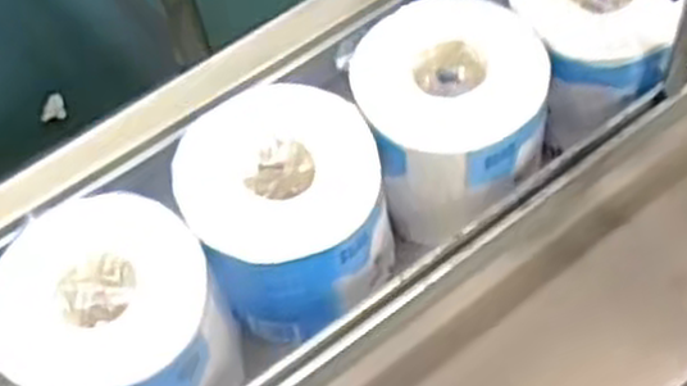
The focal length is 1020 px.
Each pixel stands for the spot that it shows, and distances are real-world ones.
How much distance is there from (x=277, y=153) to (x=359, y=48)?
0.270ft

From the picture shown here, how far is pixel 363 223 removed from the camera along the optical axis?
546 mm

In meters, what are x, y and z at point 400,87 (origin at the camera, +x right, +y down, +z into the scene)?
(0.033, -0.060, 0.586)

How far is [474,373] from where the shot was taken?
597mm

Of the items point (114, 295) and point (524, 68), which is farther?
point (524, 68)

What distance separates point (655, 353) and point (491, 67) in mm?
191

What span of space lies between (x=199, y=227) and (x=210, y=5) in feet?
5.68

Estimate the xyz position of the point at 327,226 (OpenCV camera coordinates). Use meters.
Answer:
(-0.008, 0.018, 0.544)

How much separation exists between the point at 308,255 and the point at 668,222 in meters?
0.24

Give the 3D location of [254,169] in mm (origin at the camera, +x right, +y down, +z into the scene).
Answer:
(-48, -12, 560)

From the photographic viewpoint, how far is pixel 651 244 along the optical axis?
0.61 metres

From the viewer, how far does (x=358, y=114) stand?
22.59 inches

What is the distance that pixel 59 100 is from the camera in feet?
6.60

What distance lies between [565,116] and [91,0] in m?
1.53

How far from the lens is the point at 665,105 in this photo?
0.60 m

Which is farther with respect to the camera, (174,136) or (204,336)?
(174,136)

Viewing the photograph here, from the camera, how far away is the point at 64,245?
0.54 metres

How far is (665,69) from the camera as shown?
59.4 centimetres

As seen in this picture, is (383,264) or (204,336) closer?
(204,336)

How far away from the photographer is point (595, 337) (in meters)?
0.58

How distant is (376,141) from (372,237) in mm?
54
